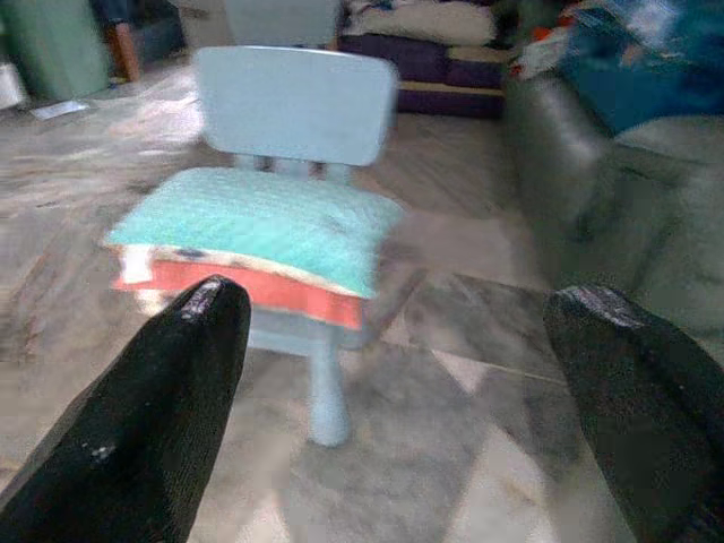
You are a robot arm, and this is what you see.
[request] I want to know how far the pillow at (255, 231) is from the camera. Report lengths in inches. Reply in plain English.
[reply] The pillow at (255, 231) lies at roughly 28.8 in from the camera.
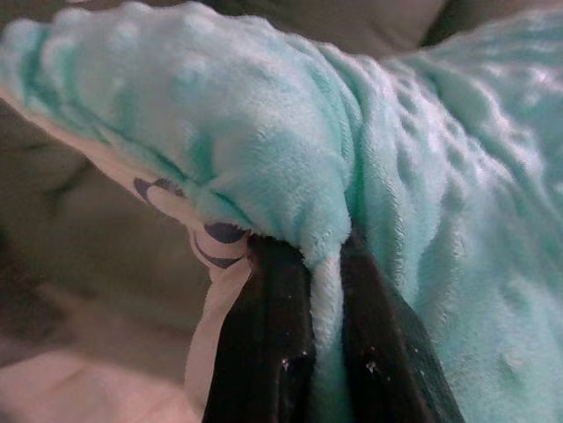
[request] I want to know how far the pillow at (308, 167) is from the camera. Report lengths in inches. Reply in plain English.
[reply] The pillow at (308, 167) lies at roughly 3.0 in from the camera.
